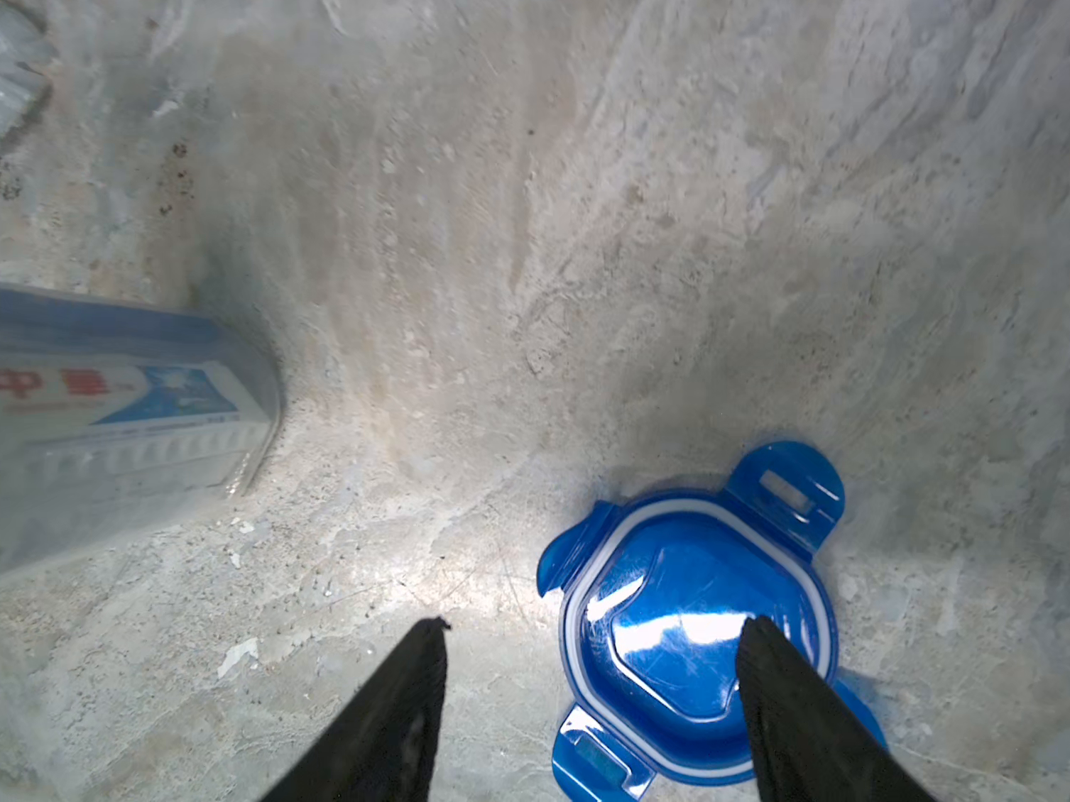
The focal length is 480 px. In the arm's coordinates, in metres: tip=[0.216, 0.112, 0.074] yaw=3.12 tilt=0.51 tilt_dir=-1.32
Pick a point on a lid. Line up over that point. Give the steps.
Lid: at (676, 563)
Spot straight below the gripper: (611, 549)
Gap right in the picture: about 0.020 m
Gap up in the picture: about -0.003 m
Picture right, in the arm's axes = (cos(yaw), sin(yaw)) = (cos(3.12), sin(3.12)) = (-1.000, 0.022)
Picture up, in the arm's axes = (-sin(yaw), cos(yaw)) = (-0.022, -1.000)
Move = gap right * picture right + gap up * picture up = 0.020 * (-1.000, 0.022) + (-0.003) * (-0.022, -1.000) = (-0.020, 0.003) m
Target = tip + move = (0.216, 0.112) + (-0.020, 0.003) = (0.196, 0.115) m
Length of the move = sqrt((-0.020)^2 + 0.003^2) = 0.02022 m
Lined up to begin with (within 0.02 m)? 0.02022 >= 0.02, so no
